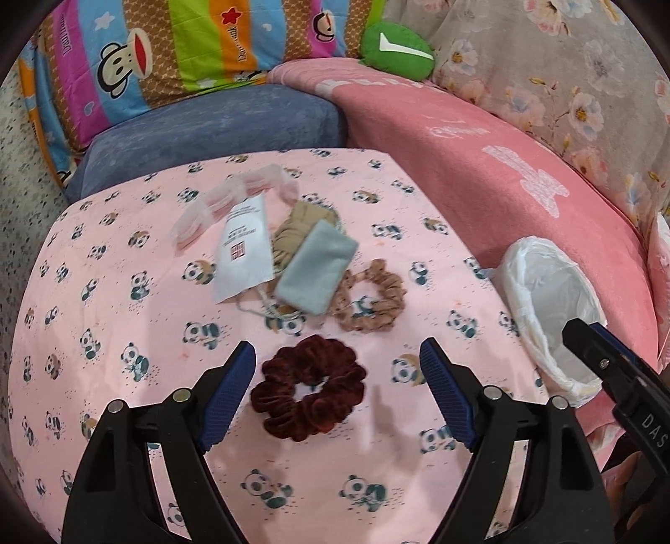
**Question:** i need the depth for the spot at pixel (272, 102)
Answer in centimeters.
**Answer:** 61.0 centimeters.

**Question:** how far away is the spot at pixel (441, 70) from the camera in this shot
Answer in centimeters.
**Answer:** 84.3 centimeters.

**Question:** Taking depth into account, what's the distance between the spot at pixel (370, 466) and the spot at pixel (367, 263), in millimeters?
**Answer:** 194 millimeters.

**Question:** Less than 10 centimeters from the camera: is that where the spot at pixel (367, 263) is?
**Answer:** No.

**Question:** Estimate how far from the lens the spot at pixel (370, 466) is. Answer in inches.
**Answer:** 6.0 inches.

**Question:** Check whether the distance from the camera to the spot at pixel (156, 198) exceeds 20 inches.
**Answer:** No.

